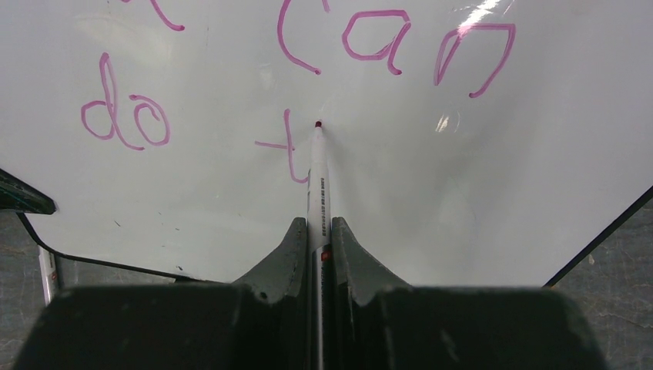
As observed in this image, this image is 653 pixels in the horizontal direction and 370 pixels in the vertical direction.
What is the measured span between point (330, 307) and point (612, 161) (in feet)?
0.614

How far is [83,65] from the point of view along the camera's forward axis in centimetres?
17.3

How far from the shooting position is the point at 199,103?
182 millimetres

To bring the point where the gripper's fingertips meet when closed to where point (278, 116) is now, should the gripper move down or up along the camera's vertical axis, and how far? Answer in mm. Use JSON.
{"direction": "up", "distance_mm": 56}

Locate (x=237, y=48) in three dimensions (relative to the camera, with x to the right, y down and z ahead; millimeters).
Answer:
(-42, -67, 161)

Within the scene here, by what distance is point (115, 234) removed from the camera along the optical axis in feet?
0.865

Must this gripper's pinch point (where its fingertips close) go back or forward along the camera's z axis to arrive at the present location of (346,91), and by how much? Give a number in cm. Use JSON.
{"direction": "forward", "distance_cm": 2.1}

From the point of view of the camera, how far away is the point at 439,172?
19.6 cm

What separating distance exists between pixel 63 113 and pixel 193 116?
80mm

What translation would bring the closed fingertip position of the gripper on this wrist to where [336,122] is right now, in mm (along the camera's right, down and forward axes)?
(7, -52, 32)

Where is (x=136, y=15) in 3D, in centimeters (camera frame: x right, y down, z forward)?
(-8.9, -8.1, 15.5)

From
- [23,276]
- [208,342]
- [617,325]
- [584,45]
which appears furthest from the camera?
[617,325]

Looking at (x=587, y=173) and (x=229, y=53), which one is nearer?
(x=229, y=53)

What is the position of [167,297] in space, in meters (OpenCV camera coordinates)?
(-0.016, 0.011, 0.034)

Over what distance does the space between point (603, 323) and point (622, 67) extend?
12.73 inches

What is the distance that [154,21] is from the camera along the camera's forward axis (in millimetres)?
156

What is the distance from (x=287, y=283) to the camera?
7.8 centimetres

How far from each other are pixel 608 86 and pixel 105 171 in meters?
0.292

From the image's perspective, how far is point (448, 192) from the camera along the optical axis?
0.673 ft

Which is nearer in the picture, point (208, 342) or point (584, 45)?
point (208, 342)

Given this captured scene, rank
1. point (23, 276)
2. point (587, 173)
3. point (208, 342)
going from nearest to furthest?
1. point (208, 342)
2. point (587, 173)
3. point (23, 276)

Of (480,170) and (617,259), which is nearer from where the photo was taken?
(480,170)

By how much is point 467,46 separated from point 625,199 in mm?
142

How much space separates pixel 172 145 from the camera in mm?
201

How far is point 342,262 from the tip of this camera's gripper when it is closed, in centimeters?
5.7

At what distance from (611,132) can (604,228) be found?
75mm

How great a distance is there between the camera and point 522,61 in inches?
6.05
